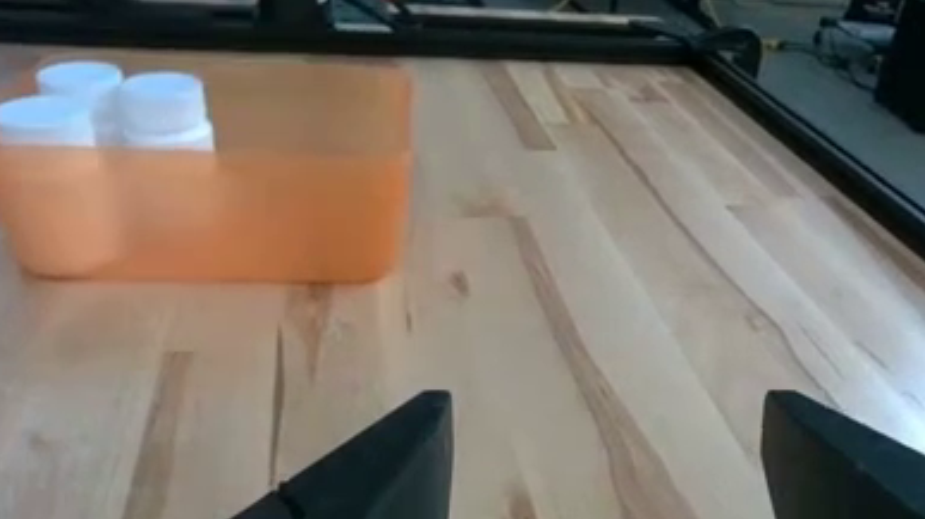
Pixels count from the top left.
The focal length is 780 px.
(1) What lateral offset separates the white cap seen at (161, 99) from the gripper's fingertips?
Solution: 19.1 cm left.
(2) What is the depth gap between the gripper fingertips and the white cap seen at (161, 99), along the approach direction only?
Solution: Roughly 27.2 cm ahead of the tips.
(3) In the gripper's own frame, what's the up/down move from the current aim to the white cap seen at (161, 99)?
Solution: Move 1.6 cm up.
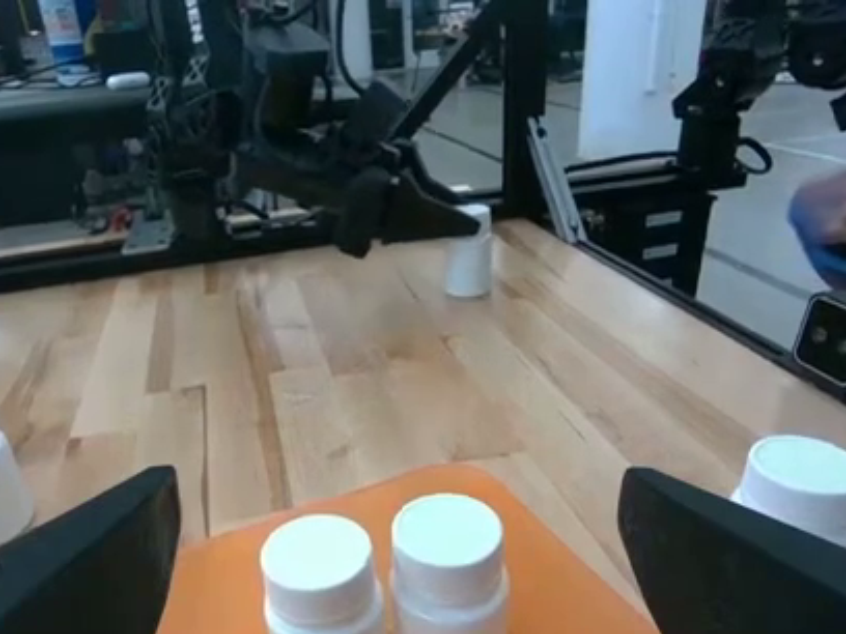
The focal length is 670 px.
(4) What lateral offset separates the bottle seen at (324, 610) from the gripper's fingertips?
Solution: 1.6 cm left.
(5) What is the depth gap between the gripper fingertips and the white cap seen at (448, 566), along the approach direction only?
Solution: Roughly 7.9 cm ahead of the tips.
(6) In the gripper's own frame, what's the up/down move from the current aim to the white cap seen at (448, 566)?
Solution: Move 7.0 cm down.
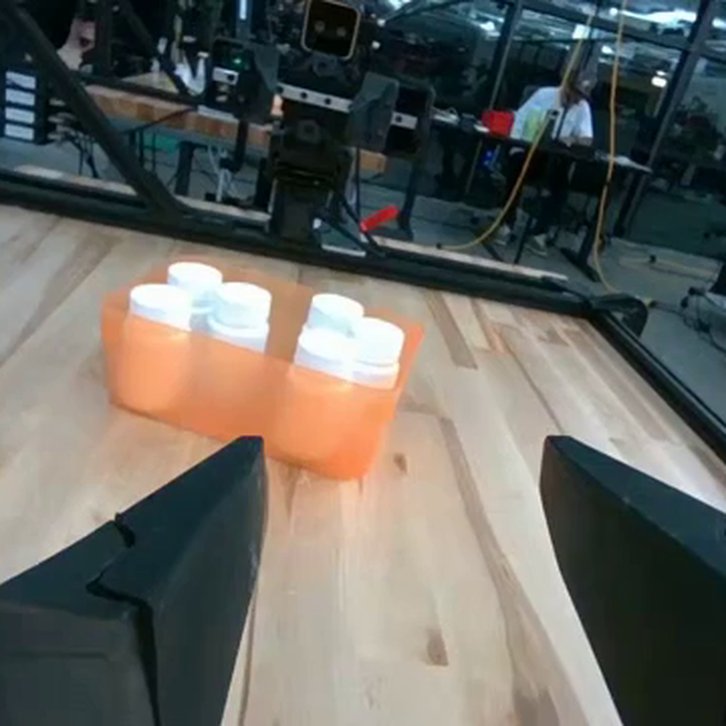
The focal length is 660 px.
(7) What lateral offset separates the orange basket seen at (228, 392) from the gripper's fingertips?
Solution: 8.4 cm left.
(8) What is the depth gap between the gripper fingertips and the white cap seen at (156, 301), along the approach direction only?
Solution: Roughly 27.6 cm ahead of the tips.
